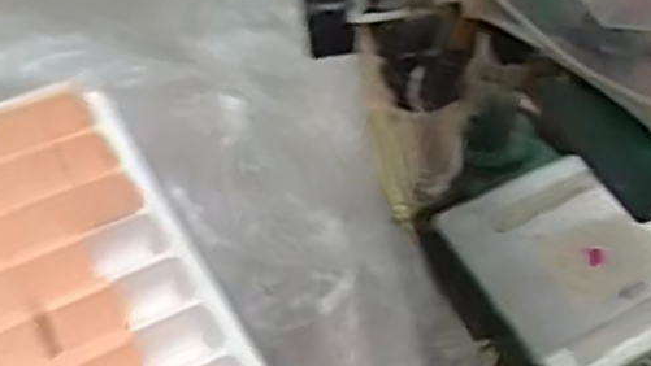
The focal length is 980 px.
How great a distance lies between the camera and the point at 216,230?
453 mm

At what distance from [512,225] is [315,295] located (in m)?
0.138

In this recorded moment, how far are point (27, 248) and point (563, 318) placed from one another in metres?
0.261

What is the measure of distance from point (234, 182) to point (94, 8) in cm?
26.6

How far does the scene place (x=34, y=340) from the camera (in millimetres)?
414

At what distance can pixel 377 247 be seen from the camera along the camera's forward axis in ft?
1.625

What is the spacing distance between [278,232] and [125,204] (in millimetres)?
76

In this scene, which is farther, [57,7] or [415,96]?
[57,7]

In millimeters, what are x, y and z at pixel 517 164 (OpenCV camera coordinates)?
(112, -11, 562)

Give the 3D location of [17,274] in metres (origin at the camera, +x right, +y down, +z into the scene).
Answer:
(-0.133, 0.040, 0.433)

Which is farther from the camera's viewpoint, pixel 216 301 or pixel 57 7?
pixel 57 7

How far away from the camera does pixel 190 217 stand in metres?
0.460

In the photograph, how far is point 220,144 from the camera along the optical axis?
1.534 feet

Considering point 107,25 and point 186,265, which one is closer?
point 186,265

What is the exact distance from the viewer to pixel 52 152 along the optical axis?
0.482 m

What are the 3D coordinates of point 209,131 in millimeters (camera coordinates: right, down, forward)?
(-55, -25, 472)

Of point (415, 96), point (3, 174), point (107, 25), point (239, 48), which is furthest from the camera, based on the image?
point (107, 25)

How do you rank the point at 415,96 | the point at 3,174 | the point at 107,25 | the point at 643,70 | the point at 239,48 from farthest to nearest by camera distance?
the point at 107,25, the point at 239,48, the point at 3,174, the point at 415,96, the point at 643,70

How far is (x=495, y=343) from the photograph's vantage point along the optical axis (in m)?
0.500

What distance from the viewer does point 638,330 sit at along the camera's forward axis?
1.590 feet

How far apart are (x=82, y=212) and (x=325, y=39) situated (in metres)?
0.141

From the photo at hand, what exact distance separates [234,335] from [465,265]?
14.5 cm

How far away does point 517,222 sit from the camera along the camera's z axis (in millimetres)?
526
